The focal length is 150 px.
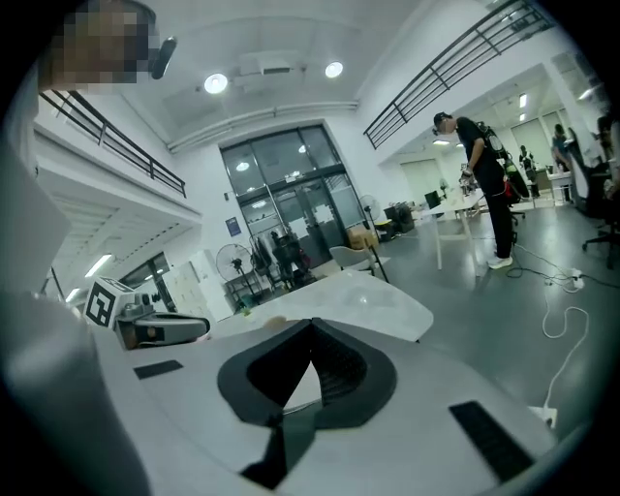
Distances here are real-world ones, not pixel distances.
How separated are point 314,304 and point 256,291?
10.874 feet

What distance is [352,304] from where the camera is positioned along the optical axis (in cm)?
50.6

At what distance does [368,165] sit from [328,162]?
1374mm

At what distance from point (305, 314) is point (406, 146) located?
513.5 cm

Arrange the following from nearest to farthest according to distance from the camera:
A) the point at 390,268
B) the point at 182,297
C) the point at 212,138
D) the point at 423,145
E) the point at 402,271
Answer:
the point at 402,271 → the point at 390,268 → the point at 182,297 → the point at 212,138 → the point at 423,145

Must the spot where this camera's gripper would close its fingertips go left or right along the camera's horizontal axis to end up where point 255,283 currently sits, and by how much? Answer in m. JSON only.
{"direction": "left", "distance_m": 1.410}

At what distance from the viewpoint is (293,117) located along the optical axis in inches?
149.92

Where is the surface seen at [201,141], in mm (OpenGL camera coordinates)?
(-3100, 2997, -3025)

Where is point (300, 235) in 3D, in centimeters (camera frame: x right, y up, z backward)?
(-30.1, 33.1, -417.2)

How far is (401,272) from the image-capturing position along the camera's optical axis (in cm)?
193.5

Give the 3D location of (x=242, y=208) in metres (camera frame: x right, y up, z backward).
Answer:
(-1.908, 1.076, -3.782)

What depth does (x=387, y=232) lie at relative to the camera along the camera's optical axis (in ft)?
11.981

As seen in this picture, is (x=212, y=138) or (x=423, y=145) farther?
(x=423, y=145)

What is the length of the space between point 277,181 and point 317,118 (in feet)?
8.917

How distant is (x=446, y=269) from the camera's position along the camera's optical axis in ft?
4.741

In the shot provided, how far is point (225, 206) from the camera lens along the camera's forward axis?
3.403 meters

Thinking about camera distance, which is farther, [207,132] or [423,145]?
[423,145]

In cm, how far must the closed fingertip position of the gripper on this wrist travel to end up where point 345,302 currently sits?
48.1

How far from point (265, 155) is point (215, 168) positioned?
1.540 metres

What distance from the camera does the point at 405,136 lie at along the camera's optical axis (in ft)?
10.048

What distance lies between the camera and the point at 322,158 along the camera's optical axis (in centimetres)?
441.4

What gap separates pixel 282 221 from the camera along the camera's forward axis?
13.022ft

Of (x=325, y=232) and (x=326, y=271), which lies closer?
(x=326, y=271)

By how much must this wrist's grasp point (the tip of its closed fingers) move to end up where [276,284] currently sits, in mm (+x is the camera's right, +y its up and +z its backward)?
(-954, -971, -3818)

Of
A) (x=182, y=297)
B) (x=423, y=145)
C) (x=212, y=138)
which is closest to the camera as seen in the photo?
(x=182, y=297)

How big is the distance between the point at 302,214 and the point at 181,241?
3.407 meters

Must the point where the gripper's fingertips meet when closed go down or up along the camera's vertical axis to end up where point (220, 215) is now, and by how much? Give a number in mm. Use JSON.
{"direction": "up", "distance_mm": 871}
